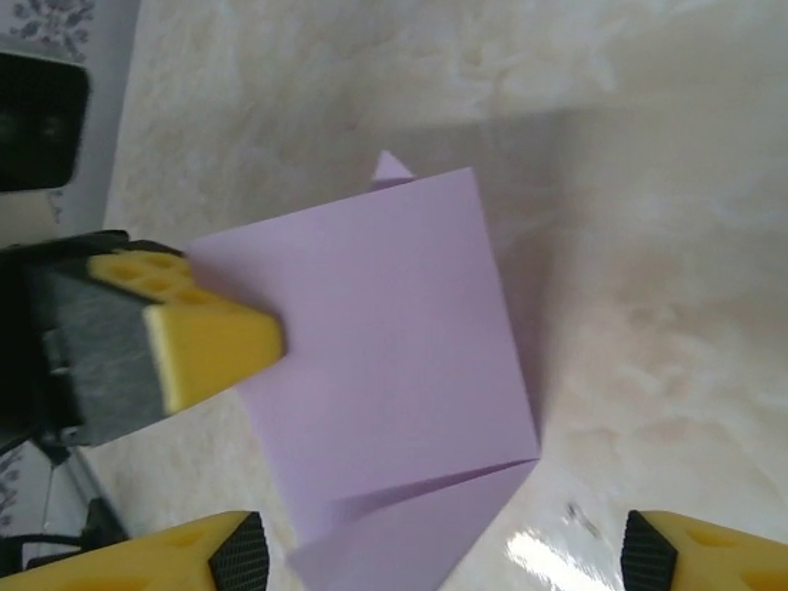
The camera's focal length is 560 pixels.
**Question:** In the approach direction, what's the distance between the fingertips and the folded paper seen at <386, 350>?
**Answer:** approx. 9 cm

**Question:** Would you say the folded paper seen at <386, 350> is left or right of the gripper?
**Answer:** left

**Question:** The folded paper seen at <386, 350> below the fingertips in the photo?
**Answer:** no

